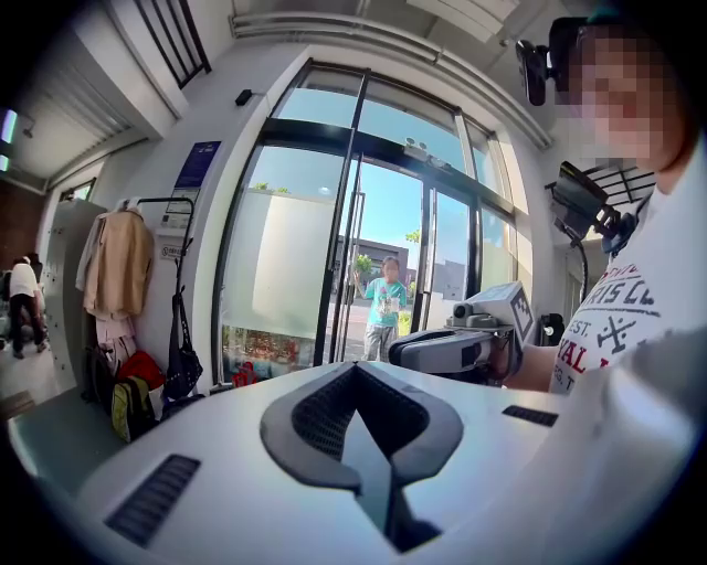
i need the depth for the teal shirt Answer: Around 151 centimeters.
